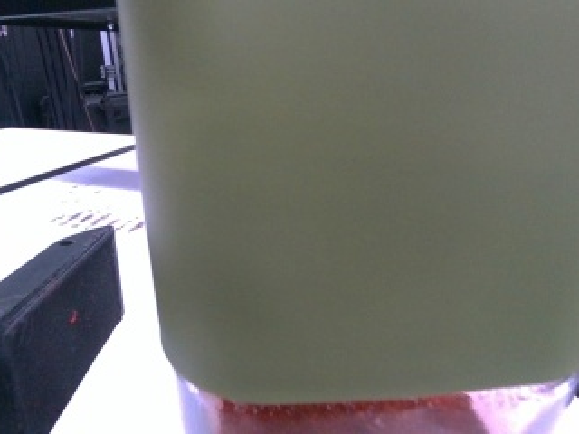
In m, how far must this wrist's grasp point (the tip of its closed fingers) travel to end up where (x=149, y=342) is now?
0.089

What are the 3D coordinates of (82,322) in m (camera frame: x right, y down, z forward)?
(-0.039, 0.020, 0.072)

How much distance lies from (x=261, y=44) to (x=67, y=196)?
34.4cm

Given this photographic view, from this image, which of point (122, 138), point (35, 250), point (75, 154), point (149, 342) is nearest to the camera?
point (149, 342)

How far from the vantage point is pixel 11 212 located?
28.9 centimetres

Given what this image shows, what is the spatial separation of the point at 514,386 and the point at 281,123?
37mm

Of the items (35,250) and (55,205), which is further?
(55,205)

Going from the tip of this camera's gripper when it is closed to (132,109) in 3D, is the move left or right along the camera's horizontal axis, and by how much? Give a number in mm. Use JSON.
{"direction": "left", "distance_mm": 20}

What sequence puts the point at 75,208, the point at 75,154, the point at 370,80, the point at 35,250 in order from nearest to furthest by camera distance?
the point at 370,80
the point at 35,250
the point at 75,208
the point at 75,154

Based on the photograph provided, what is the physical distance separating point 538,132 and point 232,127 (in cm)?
2.9

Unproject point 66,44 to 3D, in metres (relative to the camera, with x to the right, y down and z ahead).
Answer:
(-0.731, -0.566, 1.246)

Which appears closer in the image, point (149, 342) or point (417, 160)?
point (417, 160)

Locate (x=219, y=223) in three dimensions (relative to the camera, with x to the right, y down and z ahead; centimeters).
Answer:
(-0.7, 0.1, 3.9)

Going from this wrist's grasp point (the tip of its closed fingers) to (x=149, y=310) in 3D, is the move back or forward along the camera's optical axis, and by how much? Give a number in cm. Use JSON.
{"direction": "forward", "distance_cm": 6.6}

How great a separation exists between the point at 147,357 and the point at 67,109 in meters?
1.435

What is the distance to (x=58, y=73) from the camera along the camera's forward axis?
127.1 centimetres

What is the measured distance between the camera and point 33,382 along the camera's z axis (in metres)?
0.057

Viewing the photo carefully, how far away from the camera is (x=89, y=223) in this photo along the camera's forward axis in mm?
269

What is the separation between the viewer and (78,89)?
130.7 cm

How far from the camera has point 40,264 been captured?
0.070 metres

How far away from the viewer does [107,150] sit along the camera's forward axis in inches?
18.82

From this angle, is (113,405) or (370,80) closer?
(370,80)

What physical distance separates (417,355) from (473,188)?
0.70 inches

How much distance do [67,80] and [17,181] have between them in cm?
114.6

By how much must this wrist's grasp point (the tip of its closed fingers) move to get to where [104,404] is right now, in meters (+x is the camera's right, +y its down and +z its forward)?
(-0.067, 0.058, 0.018)

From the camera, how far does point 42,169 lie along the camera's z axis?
0.402 meters

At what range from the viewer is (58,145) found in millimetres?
509
